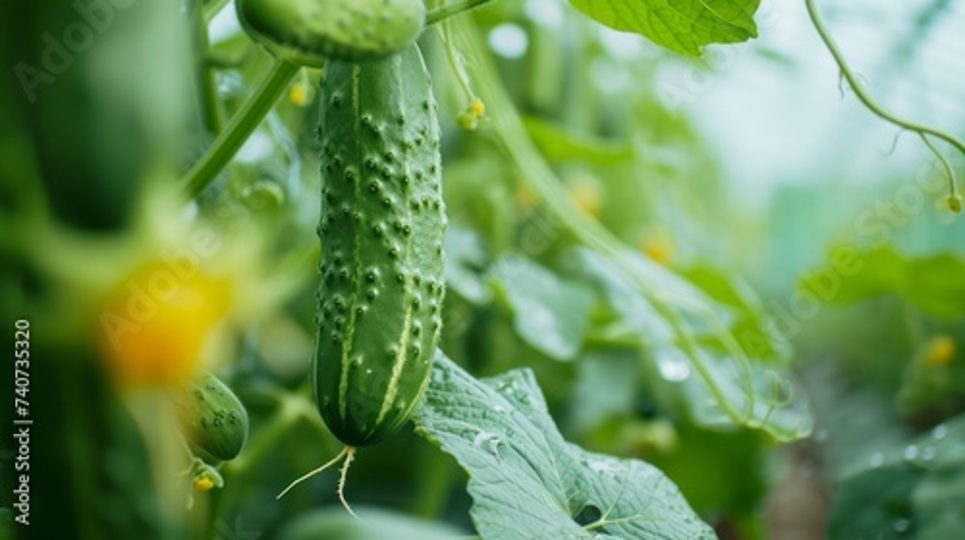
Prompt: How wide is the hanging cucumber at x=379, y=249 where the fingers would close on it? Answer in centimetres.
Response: Just about 3.4 centimetres.

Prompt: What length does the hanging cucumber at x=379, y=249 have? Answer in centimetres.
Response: Probably 13.0 centimetres.

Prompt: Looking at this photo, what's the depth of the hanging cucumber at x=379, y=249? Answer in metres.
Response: It's about 0.546 metres away.

